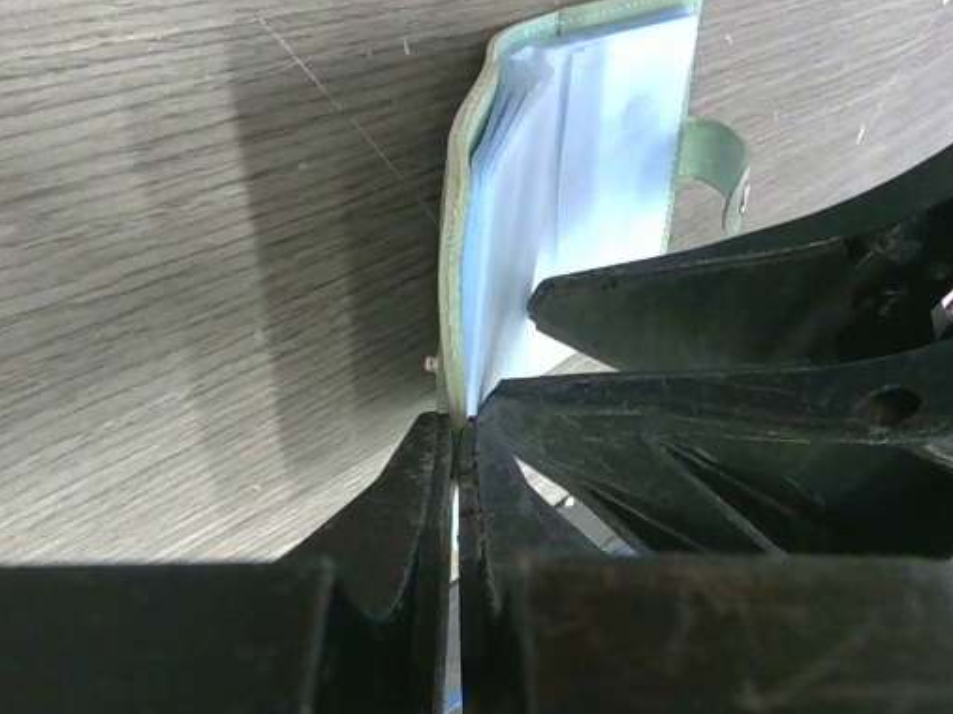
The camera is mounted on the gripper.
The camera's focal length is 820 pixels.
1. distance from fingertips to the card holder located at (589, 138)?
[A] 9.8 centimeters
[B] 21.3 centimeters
[A] 9.8 centimeters
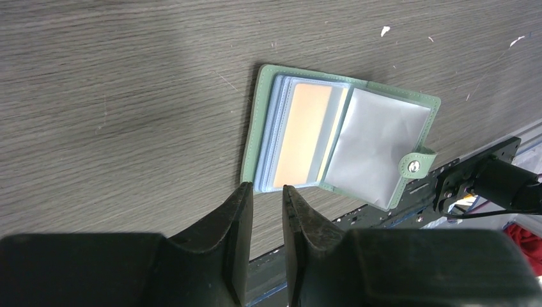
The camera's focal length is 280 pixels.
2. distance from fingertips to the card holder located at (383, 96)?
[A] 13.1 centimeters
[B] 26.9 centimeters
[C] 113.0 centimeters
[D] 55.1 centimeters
[A] 13.1 centimeters
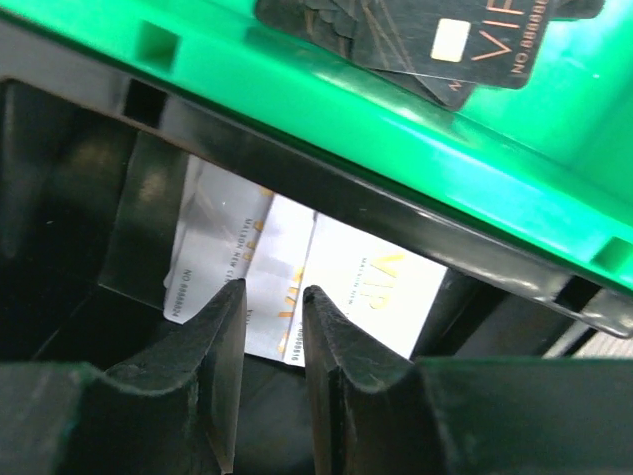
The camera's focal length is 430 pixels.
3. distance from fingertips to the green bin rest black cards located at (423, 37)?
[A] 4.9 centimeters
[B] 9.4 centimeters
[B] 9.4 centimeters
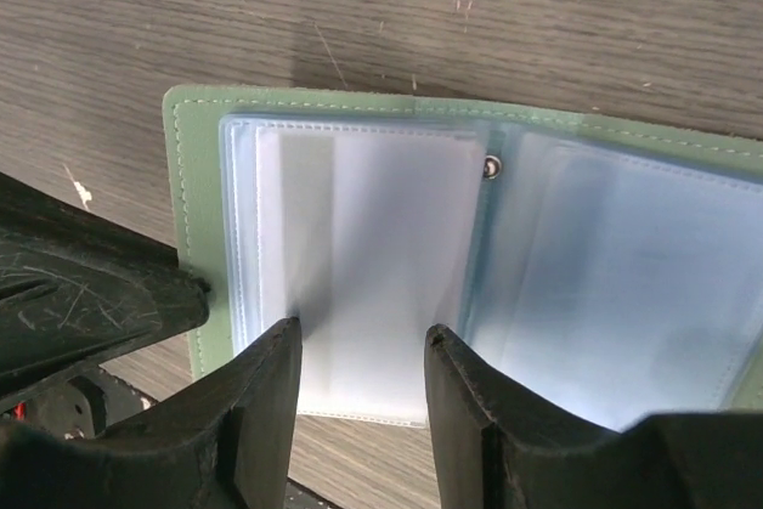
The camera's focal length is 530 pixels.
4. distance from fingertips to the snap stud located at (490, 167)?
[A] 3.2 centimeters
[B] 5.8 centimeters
[B] 5.8 centimeters
